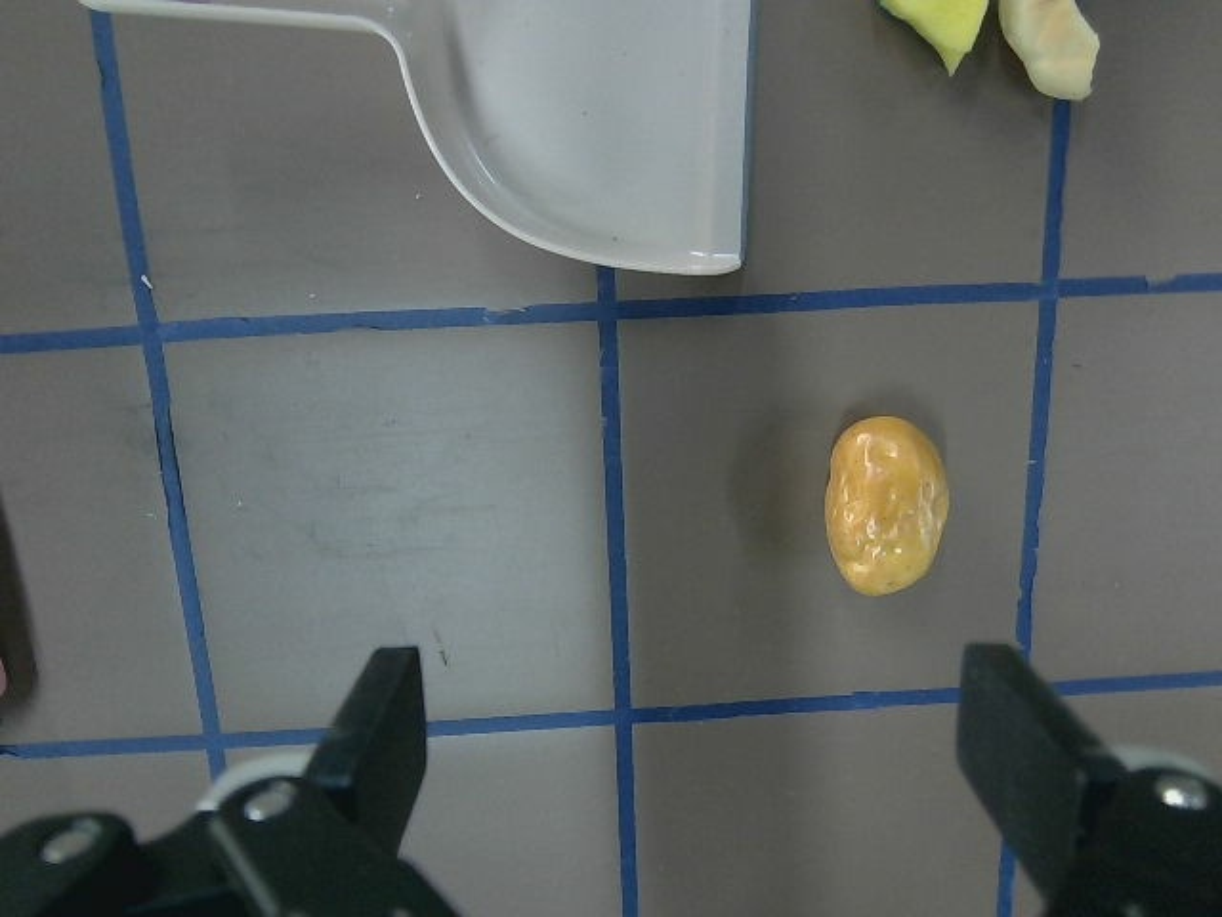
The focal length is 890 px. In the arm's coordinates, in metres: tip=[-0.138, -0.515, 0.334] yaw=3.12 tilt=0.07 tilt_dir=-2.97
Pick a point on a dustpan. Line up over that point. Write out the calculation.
Dustpan: at (573, 134)
Where the gripper would land: (621, 408)
Error right in the picture ~ -0.022 m
Error up in the picture ~ 0.142 m
Picture right, in the arm's axes = (cos(yaw), sin(yaw)) = (cos(3.12), sin(3.12)) = (-1.000, 0.022)
Picture up, in the arm's axes = (-sin(yaw), cos(yaw)) = (-0.022, -1.000)
Move = error right * picture right + error up * picture up = -0.022 * (-1.000, 0.022) + 0.142 * (-0.022, -1.000) = (0.019, -0.142) m
Goal = tip + move = (-0.138, -0.515) + (0.019, -0.142) = (-0.119, -0.657) m
Length of the move = sqrt(0.019**2 + (-0.142)**2) = 0.143 m
Lined up before the move (within 0.02 m)? 0.143 >= 0.02, so no
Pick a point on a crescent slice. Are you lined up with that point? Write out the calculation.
Crescent slice: at (1054, 42)
Where the gripper would land: (621, 408)
Error right in the picture ~ 0.213 m
Error up in the picture ~ 0.180 m
Picture right, in the arm's axes = (cos(yaw), sin(yaw)) = (cos(3.12), sin(3.12)) = (-1.000, 0.022)
Picture up, in the arm's axes = (-sin(yaw), cos(yaw)) = (-0.022, -1.000)
Move = error right * picture right + error up * picture up = 0.213 * (-1.000, 0.022) + 0.180 * (-0.022, -1.000) = (-0.217, -0.175) m
Goal = tip + move = (-0.138, -0.515) + (-0.217, -0.175) = (-0.355, -0.690) m
Length of the move = sqrt((-0.217)**2 + (-0.175)**2) = 0.279 m
Lined up (within 0.02 m)? 0.279 >= 0.02, so no
